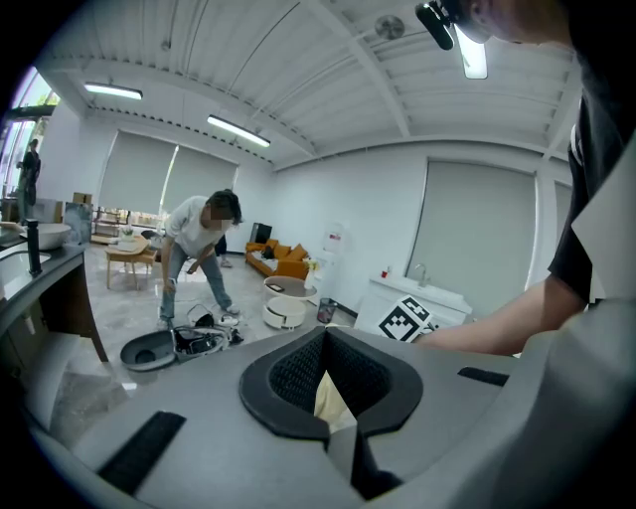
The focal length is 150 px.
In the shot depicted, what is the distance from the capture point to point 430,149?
1587mm

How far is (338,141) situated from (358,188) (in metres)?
1.075

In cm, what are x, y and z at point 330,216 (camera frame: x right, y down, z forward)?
(15.1, -67.3, 260.9)

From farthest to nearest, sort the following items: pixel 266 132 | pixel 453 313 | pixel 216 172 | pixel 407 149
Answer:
pixel 216 172, pixel 266 132, pixel 407 149, pixel 453 313

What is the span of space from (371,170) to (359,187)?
338mm

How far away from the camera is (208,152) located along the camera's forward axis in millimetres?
2774

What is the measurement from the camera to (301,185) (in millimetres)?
3206

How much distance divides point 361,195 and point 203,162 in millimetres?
3896

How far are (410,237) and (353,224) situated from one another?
0.883m

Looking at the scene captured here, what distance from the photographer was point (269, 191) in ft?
13.670

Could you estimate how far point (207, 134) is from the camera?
2.506 meters

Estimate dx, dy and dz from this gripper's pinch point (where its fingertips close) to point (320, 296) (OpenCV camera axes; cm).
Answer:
(-2.9, 59.1, 211.6)

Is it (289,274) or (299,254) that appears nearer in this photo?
(289,274)

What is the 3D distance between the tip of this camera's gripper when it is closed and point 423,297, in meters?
1.458

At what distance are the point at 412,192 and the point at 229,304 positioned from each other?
2.648 meters

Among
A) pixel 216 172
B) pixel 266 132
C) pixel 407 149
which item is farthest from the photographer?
pixel 216 172

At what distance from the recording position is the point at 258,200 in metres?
4.029

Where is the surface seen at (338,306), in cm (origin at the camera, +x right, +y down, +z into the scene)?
(26.2, 83.6, 231.3)

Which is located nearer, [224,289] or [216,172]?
[224,289]

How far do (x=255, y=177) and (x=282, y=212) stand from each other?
58.80 inches

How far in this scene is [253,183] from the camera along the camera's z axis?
12.544 feet

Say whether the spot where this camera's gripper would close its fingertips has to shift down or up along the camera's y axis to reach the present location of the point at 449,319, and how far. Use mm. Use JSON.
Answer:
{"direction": "down", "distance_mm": 517}

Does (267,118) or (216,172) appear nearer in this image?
(267,118)

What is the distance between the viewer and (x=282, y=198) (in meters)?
3.632

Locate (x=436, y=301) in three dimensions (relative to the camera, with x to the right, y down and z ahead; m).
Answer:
(1.017, 0.422, 1.113)

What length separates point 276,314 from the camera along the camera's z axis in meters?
1.448

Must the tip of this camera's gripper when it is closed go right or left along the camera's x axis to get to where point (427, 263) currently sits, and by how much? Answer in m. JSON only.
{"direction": "right", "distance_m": 1.340}
